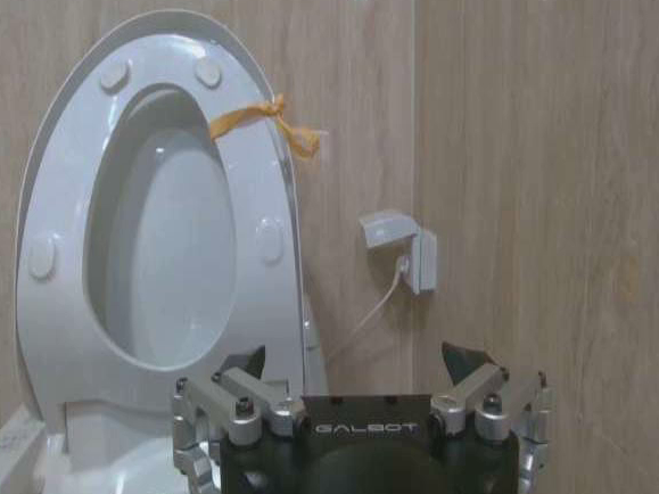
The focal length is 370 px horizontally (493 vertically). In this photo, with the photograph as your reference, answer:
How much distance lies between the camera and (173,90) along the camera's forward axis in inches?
21.37

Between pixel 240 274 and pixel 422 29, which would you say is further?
pixel 422 29

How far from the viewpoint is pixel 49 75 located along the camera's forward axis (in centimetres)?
78.6

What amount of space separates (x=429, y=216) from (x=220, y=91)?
54.0 centimetres

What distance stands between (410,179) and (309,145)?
13.70 inches

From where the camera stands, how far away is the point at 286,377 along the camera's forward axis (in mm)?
492

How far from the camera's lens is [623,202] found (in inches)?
14.23

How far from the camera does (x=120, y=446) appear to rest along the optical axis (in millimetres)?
507

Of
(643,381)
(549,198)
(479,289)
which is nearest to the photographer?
(643,381)

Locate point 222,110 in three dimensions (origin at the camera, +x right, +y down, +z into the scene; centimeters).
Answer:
(-15.2, -14.5, 52.3)

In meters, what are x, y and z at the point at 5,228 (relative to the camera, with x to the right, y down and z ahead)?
(-0.685, -0.030, 0.788)

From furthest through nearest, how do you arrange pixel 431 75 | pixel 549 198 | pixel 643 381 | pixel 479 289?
1. pixel 431 75
2. pixel 479 289
3. pixel 549 198
4. pixel 643 381

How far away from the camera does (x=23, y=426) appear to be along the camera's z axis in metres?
0.519

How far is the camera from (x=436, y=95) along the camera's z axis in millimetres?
838

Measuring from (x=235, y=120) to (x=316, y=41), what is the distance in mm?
406

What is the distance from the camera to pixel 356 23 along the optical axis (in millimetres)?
850

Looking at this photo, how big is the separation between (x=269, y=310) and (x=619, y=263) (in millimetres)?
404

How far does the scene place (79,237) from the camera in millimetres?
485

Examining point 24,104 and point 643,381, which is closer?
point 643,381

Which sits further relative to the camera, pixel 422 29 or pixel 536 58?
pixel 422 29

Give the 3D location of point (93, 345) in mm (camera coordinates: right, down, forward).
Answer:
(-307, 96, 483)

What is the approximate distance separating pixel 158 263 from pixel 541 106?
22.69 inches

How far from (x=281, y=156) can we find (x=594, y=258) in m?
0.403
